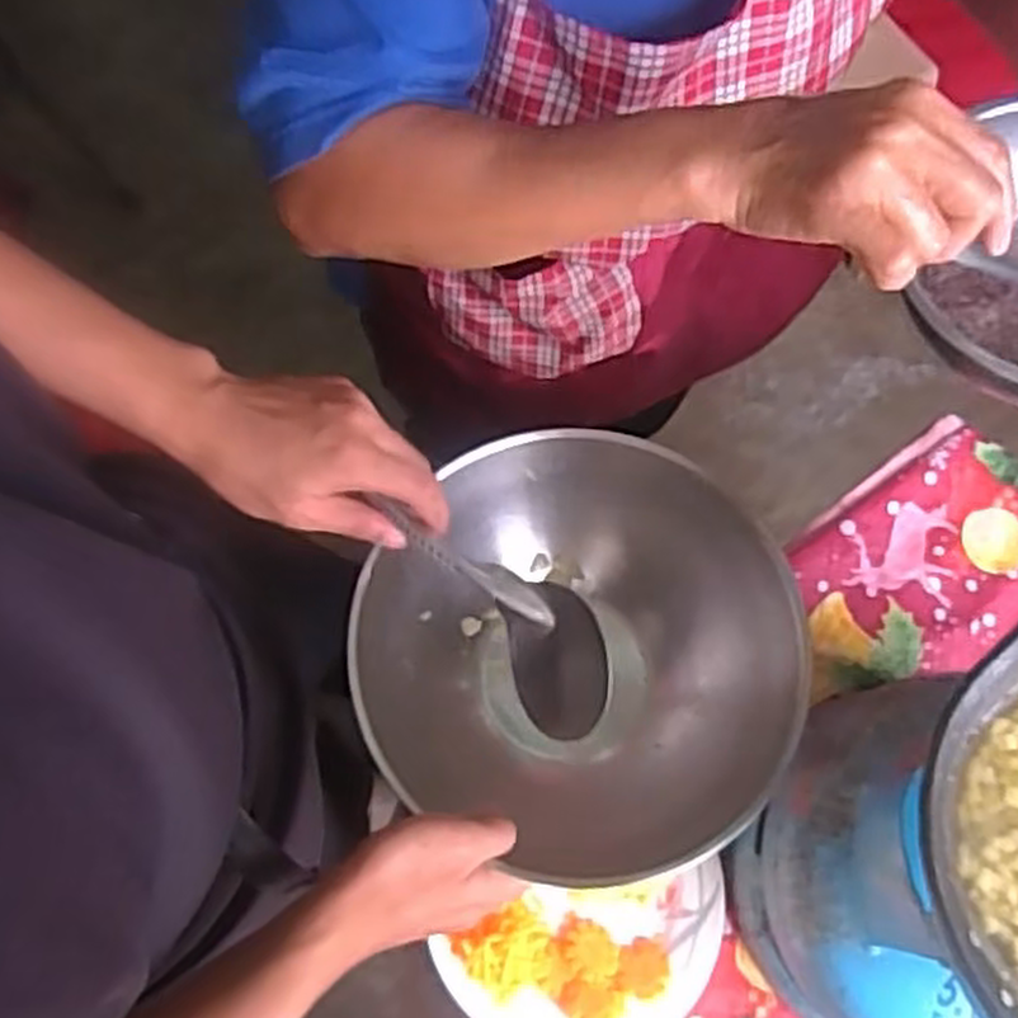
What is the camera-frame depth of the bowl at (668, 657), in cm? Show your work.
Edge pixels: (346, 660), (810, 660)
True span across the view ≈ 26.4 cm
Span in the image = 810 − 346 = 464 px
Focal length ≈ 1010 px
Depth = focal length × true span ÷ span in the image = 1010 × 26.4 ÷ 464 = 57.5 cm
